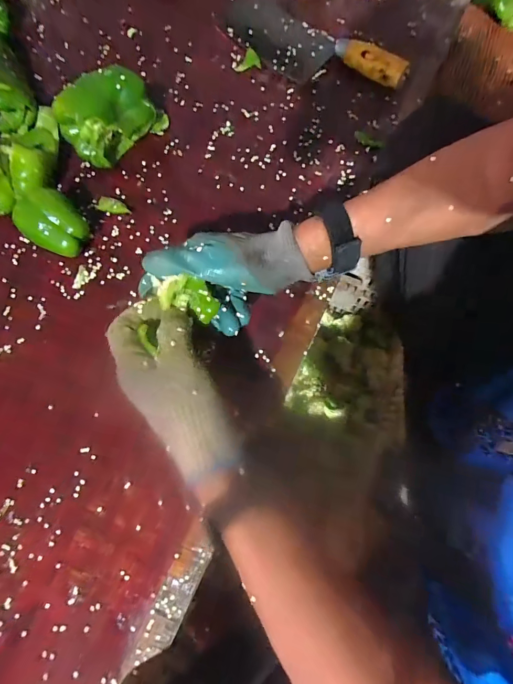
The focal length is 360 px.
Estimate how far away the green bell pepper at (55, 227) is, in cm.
41.6
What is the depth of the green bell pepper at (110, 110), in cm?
43.8
